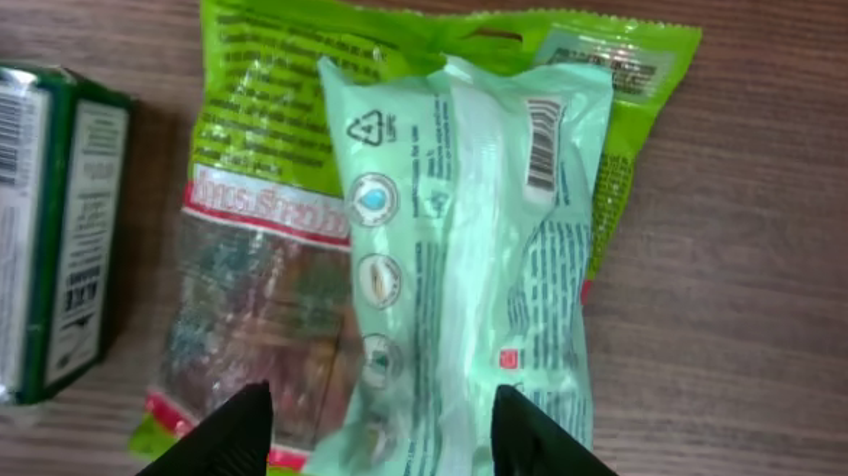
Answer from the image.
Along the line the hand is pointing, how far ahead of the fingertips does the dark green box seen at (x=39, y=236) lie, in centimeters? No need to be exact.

4 cm

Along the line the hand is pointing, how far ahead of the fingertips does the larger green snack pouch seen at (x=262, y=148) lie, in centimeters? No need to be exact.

6 cm

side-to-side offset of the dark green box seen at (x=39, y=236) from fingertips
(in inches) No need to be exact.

left 4 in

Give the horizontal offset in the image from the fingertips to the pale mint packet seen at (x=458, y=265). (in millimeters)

right 18 mm

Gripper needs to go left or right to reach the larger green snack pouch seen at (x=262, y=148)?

left

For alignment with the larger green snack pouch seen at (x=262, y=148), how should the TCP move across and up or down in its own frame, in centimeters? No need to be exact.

left 3 cm; up 4 cm

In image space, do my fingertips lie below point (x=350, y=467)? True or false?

false

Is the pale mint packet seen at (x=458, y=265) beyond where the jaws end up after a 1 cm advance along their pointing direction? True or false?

true

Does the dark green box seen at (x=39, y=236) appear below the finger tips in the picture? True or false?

false

